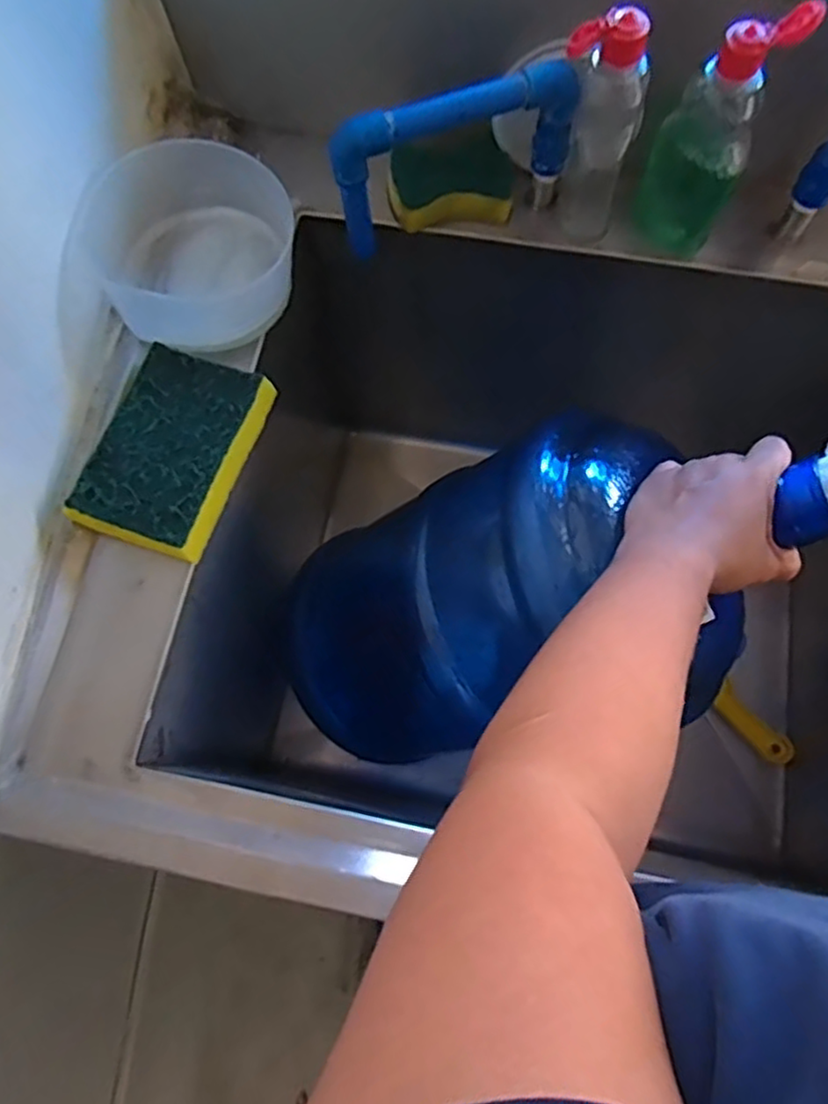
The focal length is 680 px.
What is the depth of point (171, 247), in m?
0.498
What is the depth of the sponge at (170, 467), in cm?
48.4
